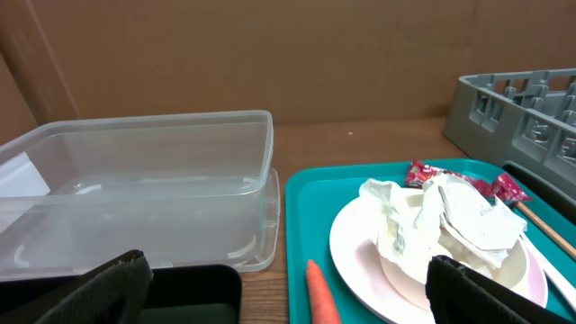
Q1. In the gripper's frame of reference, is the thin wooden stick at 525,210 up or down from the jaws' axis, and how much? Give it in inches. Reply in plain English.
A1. In the gripper frame, the vertical correction needed to align with the thin wooden stick at 525,210 is 5.0 inches down.

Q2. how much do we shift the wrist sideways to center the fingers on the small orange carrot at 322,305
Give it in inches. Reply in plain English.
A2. The left-right offset of the small orange carrot at 322,305 with respect to the end effector is 1.1 inches right.

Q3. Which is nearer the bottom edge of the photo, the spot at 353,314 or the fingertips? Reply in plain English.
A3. The spot at 353,314 is nearer the bottom of the photo than the fingertips.

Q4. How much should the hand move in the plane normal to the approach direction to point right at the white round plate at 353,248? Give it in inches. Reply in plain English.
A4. To line the gripper up with the white round plate at 353,248 in its own frame, it should move 2.6 inches right and 5.5 inches down.

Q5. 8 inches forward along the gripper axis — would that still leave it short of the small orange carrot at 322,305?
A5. no

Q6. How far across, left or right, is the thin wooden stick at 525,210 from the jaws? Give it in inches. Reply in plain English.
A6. I need to move sideways to line up with the thin wooden stick at 525,210, and the move is 10.9 inches right.

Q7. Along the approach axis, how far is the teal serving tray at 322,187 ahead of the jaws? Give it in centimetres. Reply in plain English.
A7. Only counting the approach direction, the teal serving tray at 322,187 is forward of the fingertip plane by 28.0 centimetres.

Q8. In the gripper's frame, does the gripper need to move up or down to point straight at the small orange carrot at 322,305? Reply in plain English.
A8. For pointing at the small orange carrot at 322,305, the required vertical shift in the end effector's frame is down.

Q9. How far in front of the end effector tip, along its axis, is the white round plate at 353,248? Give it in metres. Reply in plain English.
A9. Only counting the approach direction, the white round plate at 353,248 is forward of the fingertip plane by 0.160 metres.

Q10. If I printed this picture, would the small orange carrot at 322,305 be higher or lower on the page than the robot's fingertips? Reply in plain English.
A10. In the picture, the small orange carrot at 322,305 appears lower than the robot's fingertips.

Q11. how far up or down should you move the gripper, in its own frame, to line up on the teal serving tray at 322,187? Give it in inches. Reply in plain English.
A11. The TCP, moving up or down in the gripper's frame to center on the teal serving tray at 322,187, needs to go 5.4 inches down.

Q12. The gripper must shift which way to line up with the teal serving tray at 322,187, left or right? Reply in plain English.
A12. Horizontally, the teal serving tray at 322,187 is offset from the gripper to the right.

